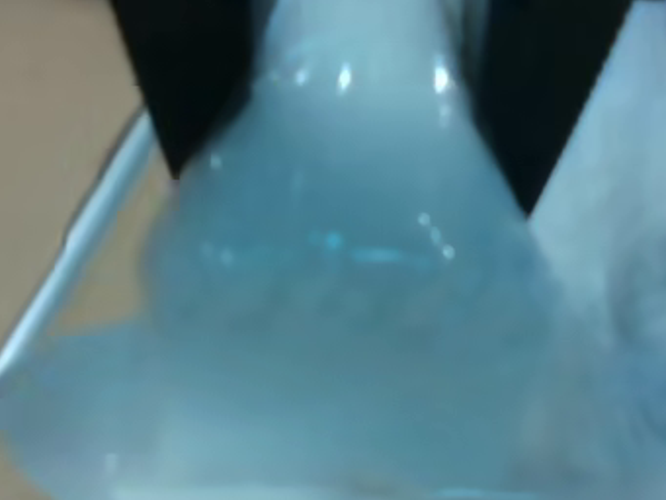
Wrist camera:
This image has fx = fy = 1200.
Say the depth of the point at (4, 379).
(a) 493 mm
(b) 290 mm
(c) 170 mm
(b) 290 mm
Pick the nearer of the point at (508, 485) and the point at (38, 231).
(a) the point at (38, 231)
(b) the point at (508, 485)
(b) the point at (508, 485)
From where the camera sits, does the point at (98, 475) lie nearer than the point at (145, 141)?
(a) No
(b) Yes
(b) Yes
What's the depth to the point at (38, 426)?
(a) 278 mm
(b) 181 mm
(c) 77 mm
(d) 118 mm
(a) 278 mm
